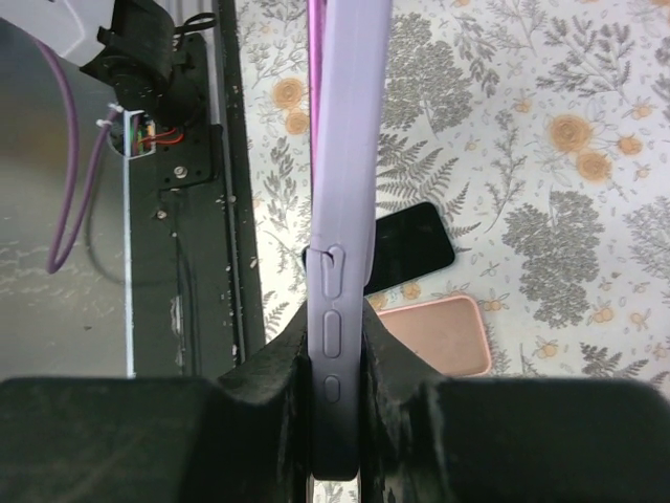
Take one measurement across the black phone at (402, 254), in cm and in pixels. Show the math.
True size ≈ 6.8 cm
Endpoints: (388, 216), (412, 279)
Size in the image = √((412 - 388)² + (279 - 216)²) = 67 px
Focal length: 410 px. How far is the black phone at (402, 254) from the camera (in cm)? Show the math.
Depth = focal length × true size / size in the image = 410 × 6.8 / 67 = 41.6 cm
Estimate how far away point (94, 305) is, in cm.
47.0
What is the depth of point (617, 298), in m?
0.37
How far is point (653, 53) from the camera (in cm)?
40.2
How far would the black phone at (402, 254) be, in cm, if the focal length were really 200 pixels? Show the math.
Depth = focal length × true size / size in the image = 200 × 6.8 / 67 = 20.3 cm
